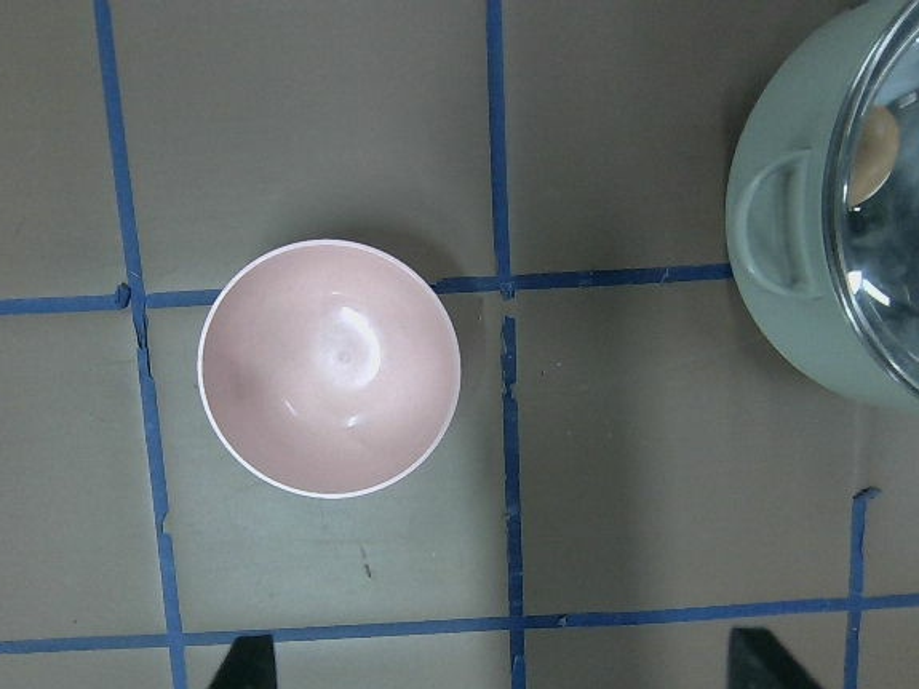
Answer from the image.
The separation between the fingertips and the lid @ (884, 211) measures 40.8 centimeters.
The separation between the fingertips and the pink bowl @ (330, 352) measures 33.9 centimeters.
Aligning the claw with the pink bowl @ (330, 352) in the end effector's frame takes 8.3 centimeters left and 4.5 centimeters up.
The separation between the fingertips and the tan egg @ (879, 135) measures 37.6 centimeters.
